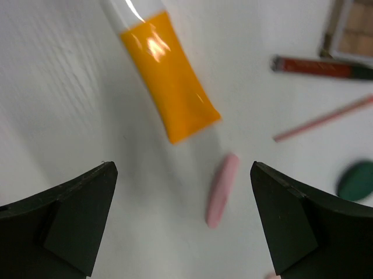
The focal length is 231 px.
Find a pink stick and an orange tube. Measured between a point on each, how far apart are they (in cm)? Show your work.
Pink stick: pixel (222, 189), depth ~ 21.6 cm
Orange tube: pixel (169, 87), depth ~ 17.2 cm
Offset in the image plane ~ 9.8 cm
Depth offset = 21.6 - 17.2 = 4.4 cm
Distance = sqrt(offset in the image plane**2 + depth offset**2) = sqrt(9.8**2 + 4.4**2) = 10.7 cm
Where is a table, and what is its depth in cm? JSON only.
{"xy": [64, 81], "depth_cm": 16.5}
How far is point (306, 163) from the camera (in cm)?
22.7
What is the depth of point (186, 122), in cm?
18.7
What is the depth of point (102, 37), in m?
0.161
